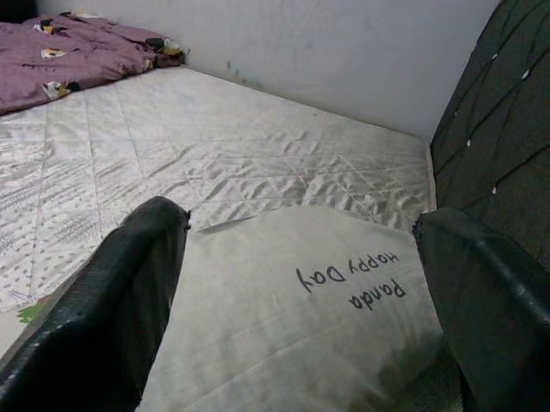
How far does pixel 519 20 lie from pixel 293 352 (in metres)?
0.87

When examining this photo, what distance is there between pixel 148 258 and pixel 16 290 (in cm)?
54.5

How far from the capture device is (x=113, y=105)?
3.379 ft

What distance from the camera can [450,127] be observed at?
39.89 inches

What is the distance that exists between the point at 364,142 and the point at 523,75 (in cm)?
51.1

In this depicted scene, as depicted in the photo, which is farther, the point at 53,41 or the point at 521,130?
the point at 53,41

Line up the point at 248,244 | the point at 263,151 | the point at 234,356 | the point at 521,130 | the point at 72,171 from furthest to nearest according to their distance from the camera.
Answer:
the point at 263,151 → the point at 72,171 → the point at 521,130 → the point at 248,244 → the point at 234,356

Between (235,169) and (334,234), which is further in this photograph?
(235,169)

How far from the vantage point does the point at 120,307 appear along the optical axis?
0.06 m

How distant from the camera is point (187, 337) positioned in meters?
0.30

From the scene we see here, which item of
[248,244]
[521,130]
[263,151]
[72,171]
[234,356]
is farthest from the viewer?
[263,151]

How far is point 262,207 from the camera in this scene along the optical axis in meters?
0.75

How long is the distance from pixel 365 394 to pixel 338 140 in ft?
2.84

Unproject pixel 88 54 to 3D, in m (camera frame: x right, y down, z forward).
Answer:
(-0.650, -0.516, 1.235)

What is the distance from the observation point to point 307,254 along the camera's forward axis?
0.41 metres

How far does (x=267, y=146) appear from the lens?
98.6 cm

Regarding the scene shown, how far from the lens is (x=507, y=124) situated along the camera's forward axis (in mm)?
633

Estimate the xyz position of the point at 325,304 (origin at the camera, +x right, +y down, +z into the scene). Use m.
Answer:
(0.051, 0.103, 0.357)

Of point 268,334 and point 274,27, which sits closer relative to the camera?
point 268,334

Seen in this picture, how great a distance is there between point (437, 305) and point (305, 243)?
33.5cm

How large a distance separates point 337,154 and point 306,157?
0.357 feet

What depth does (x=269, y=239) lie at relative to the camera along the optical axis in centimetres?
42.5

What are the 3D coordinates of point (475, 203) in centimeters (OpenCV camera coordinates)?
(37.1, 0.3, 65.1)
